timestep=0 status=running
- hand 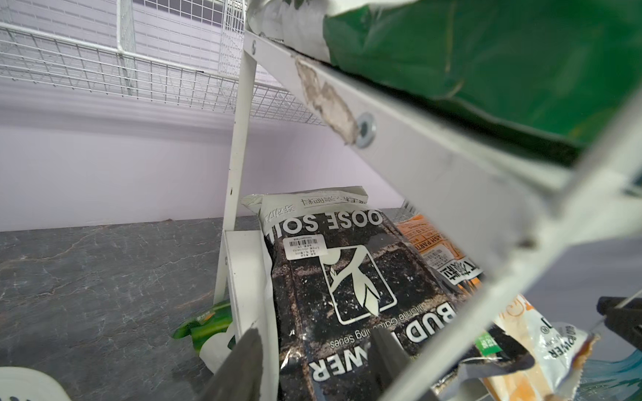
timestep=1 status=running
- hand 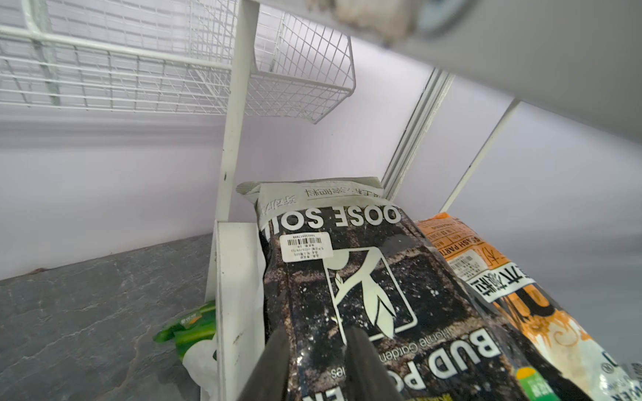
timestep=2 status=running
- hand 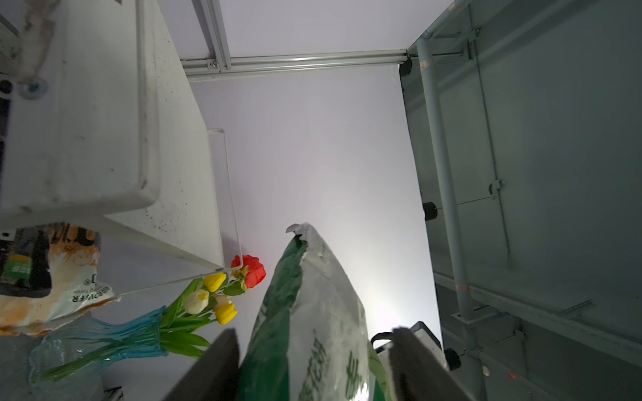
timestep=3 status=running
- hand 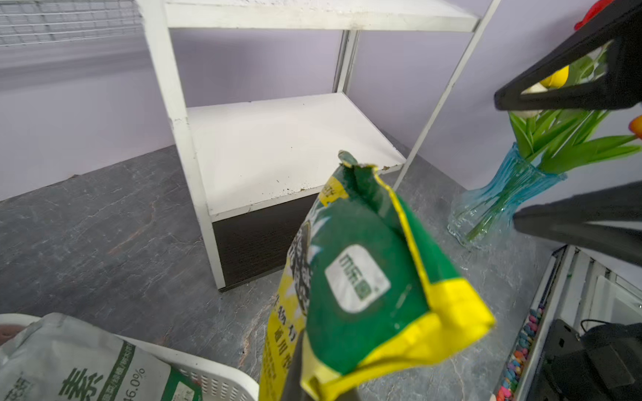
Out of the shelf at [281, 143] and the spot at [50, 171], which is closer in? the shelf at [281, 143]
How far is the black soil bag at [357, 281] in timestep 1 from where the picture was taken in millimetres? 180mm
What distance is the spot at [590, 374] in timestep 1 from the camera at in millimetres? 171mm
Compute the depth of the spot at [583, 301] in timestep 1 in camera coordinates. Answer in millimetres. 463mm
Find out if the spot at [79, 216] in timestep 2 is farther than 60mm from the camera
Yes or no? yes
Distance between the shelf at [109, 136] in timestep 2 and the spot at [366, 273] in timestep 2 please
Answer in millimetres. 741mm
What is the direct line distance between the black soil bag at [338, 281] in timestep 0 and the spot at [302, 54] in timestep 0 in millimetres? 148mm
